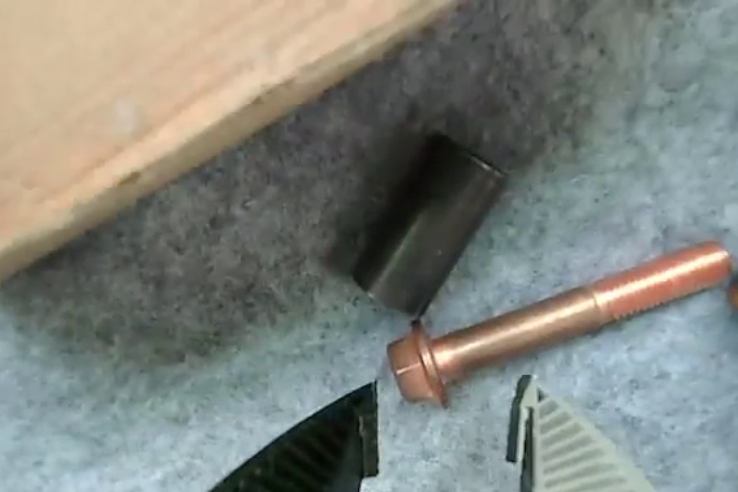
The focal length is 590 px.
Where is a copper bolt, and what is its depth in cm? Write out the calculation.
Pixel: (426, 363)
Edge pixels: (396, 378), (690, 247)
Size in the image = √((690 - 396)² + (378 - 247)²) = 322 px
Real size ≈ 6.8 cm
Depth = focal length × real size / size in the image = 590 × 6.8 / 322 = 12.5 cm
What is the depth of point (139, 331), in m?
0.14
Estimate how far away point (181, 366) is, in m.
0.14
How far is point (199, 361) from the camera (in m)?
0.14
